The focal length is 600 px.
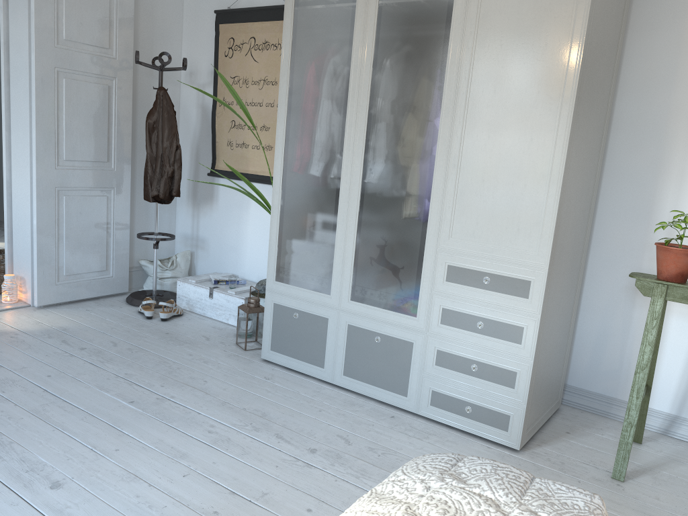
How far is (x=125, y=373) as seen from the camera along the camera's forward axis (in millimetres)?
2888

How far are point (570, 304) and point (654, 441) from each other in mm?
712

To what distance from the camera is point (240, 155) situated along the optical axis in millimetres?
4135

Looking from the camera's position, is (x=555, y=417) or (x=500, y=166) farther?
(x=555, y=417)

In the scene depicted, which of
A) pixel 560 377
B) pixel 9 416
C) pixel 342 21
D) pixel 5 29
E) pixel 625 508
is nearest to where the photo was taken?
pixel 625 508

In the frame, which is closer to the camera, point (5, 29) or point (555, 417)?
point (555, 417)

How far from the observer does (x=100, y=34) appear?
3761 mm

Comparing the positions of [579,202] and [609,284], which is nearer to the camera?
[579,202]

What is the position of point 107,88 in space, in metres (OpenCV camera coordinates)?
(-1.54, -1.17, 3.87)

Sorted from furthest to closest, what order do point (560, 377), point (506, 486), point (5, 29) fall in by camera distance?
point (5, 29) → point (560, 377) → point (506, 486)

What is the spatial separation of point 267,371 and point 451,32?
183 cm

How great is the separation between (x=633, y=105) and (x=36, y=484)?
2.86 m

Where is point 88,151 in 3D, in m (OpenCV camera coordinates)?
(-1.65, -0.76, 3.84)

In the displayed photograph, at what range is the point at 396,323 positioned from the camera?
272 cm

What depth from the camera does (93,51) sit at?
3755mm

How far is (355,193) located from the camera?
2769 mm

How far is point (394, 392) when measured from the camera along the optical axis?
109 inches

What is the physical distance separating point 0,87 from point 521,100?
228 inches

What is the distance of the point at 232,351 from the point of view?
3.33 m

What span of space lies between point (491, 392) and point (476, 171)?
3.00 feet

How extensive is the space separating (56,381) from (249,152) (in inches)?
78.8

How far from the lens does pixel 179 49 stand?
4371 millimetres

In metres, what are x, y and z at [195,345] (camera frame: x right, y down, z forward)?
(-0.84, 0.43, 3.38)
